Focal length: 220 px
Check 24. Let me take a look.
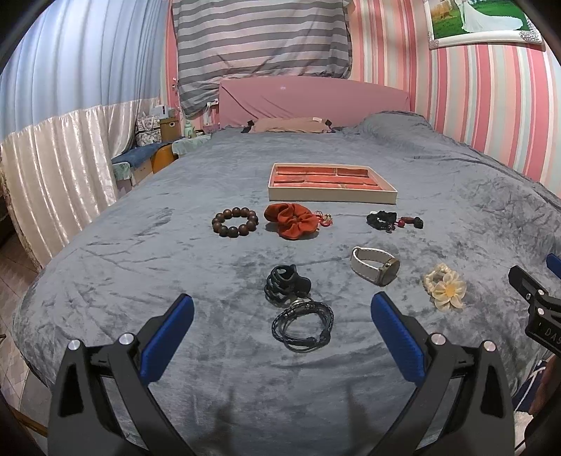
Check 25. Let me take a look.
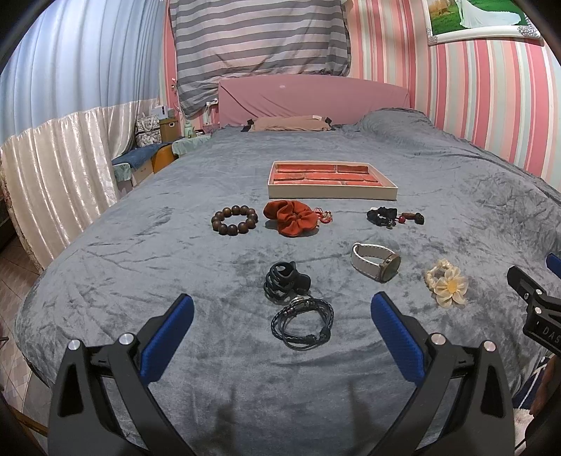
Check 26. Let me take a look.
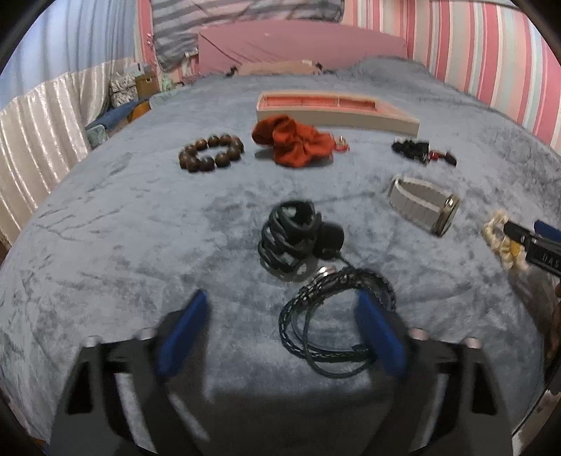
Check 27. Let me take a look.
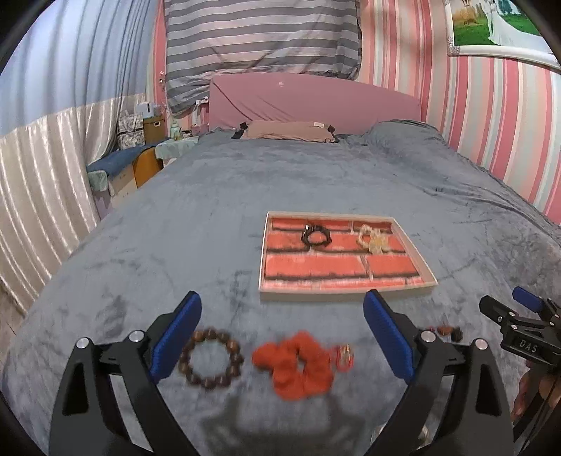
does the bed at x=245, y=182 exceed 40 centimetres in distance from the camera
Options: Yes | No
Yes
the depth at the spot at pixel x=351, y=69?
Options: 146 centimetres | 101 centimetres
146 centimetres
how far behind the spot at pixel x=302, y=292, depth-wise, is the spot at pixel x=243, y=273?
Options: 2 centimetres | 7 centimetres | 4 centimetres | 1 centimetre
7 centimetres
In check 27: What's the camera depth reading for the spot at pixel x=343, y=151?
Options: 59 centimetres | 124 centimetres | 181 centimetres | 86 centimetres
124 centimetres
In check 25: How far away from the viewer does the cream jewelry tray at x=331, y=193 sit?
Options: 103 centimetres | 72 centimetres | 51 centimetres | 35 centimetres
51 centimetres
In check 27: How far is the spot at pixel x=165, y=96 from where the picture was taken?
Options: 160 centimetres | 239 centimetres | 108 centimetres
160 centimetres
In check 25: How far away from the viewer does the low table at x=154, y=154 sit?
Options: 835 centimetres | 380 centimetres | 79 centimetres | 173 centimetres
173 centimetres
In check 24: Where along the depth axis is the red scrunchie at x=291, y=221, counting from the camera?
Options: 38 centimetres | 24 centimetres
38 centimetres
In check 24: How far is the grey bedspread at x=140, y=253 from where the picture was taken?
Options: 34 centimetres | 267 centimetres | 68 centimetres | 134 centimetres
34 centimetres
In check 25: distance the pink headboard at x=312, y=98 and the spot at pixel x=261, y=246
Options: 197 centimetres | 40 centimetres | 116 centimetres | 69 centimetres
197 centimetres
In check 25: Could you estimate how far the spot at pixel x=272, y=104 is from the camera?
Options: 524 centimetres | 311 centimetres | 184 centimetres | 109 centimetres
184 centimetres
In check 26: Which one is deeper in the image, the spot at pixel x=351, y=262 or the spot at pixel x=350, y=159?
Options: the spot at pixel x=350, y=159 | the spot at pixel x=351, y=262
the spot at pixel x=350, y=159
